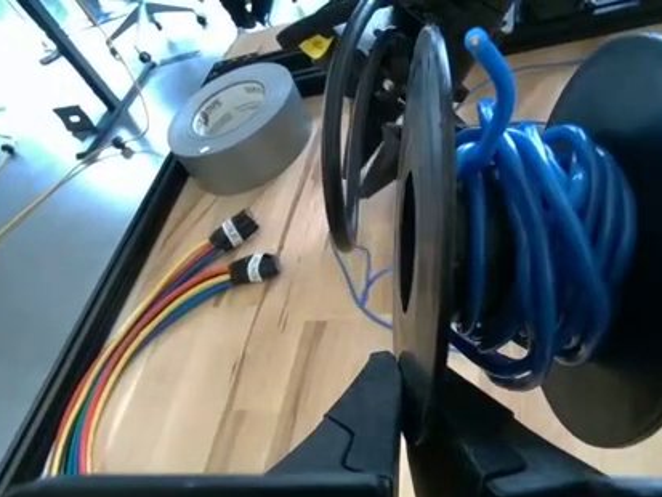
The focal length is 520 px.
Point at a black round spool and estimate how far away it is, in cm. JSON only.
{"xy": [638, 96], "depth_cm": 9.6}
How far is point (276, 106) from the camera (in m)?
0.469
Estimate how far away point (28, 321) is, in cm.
191.6
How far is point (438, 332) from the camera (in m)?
0.075
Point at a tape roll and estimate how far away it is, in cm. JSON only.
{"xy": [239, 127], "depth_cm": 47.0}
